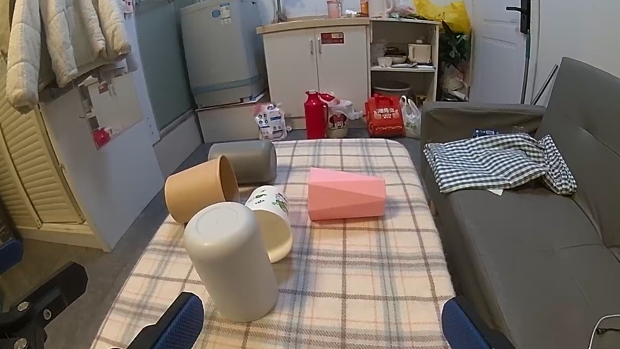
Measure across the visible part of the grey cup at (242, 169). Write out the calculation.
Actual size ~ 7.3 cm
Endpoints: (241, 141), (243, 185)
Size in pixels = sqrt((243 - 241)**2 + (185 - 141)**2) = 44 px
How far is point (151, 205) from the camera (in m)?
1.421
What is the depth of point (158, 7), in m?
1.280
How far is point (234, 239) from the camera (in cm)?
22.0
